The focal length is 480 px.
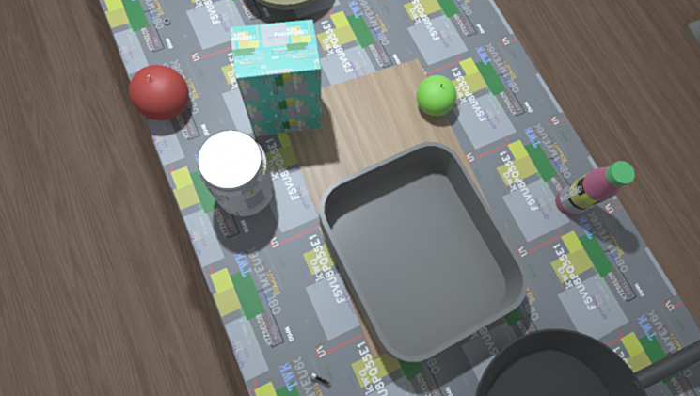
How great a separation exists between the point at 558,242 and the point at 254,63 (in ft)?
1.630

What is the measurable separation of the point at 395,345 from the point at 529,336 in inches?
6.88

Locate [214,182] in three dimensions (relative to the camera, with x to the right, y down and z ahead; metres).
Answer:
(-0.159, -0.018, 0.566)

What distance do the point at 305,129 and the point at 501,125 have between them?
0.311 m

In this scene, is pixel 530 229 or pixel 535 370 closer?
pixel 535 370

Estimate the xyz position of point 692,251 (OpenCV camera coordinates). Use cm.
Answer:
(109.9, 17.3, 149.8)

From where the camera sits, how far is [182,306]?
53.66 inches

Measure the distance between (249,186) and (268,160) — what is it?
0.131 meters

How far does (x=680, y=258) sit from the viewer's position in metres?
1.489

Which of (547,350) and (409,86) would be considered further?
(409,86)

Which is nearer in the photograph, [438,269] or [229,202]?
[229,202]

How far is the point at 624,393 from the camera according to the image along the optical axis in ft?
2.041

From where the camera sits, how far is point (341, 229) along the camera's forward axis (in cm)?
68.0

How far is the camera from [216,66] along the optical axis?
748mm

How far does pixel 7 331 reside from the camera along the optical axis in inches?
51.95

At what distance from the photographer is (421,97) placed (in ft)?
2.318

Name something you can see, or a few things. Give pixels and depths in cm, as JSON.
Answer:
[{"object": "jar", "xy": [235, 172], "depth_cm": 57.2}, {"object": "bottle", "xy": [594, 188], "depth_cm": 61.9}, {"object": "box", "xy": [278, 75], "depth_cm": 56.4}, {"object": "bin", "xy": [421, 251], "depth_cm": 67.8}]

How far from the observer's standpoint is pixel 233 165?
57.4cm
